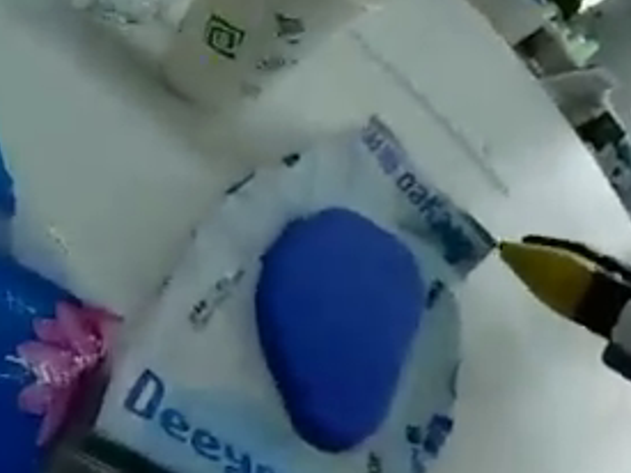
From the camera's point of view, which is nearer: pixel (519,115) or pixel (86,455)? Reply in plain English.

Pixel (86,455) is nearer the lens.

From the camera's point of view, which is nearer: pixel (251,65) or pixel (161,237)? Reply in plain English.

Pixel (161,237) is nearer the lens.

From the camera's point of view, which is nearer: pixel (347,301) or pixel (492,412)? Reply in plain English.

Pixel (347,301) is nearer the lens.

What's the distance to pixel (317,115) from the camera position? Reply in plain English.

That's 24.3 cm.

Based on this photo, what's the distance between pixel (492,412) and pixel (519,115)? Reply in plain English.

The distance is about 33.2 cm.

